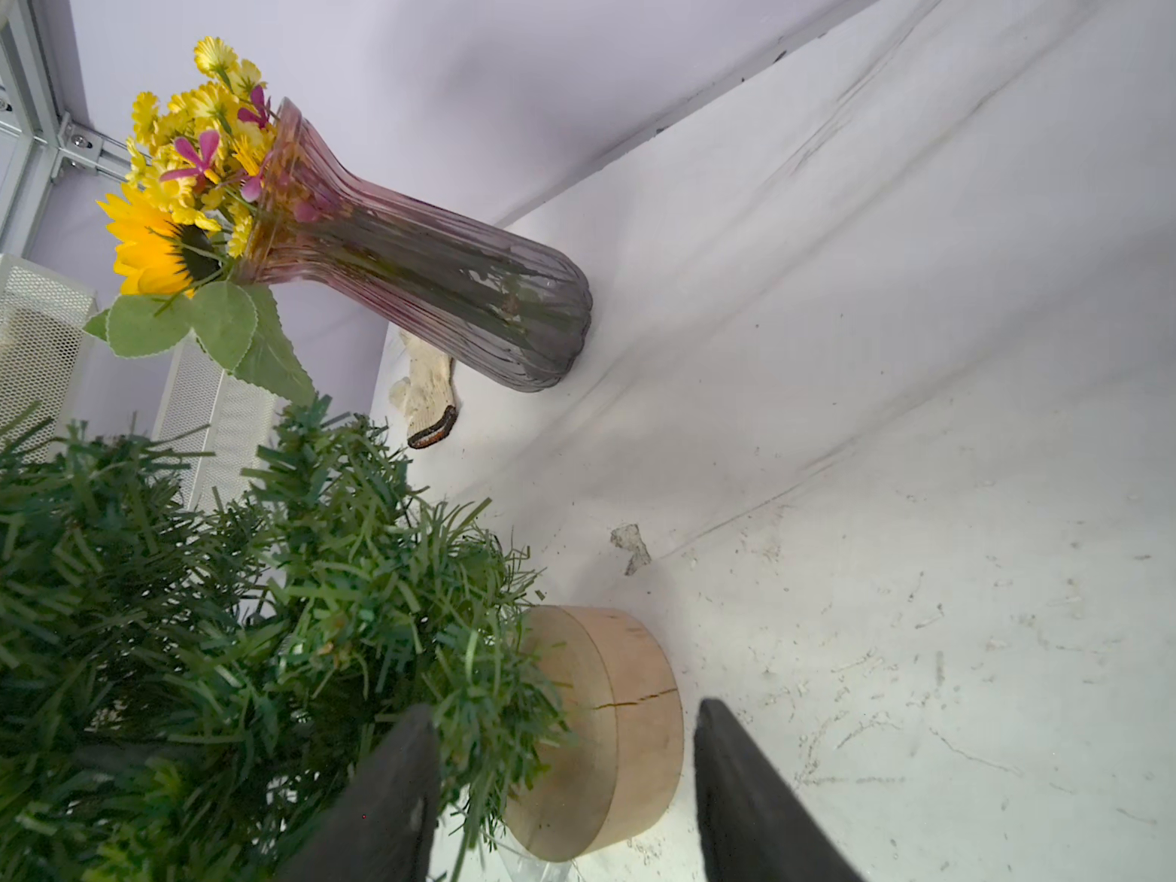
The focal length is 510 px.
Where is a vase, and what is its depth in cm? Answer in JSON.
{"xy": [479, 290], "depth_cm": 33.3}
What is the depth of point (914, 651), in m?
0.188
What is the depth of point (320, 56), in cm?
40.5
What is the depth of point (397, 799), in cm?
7.6
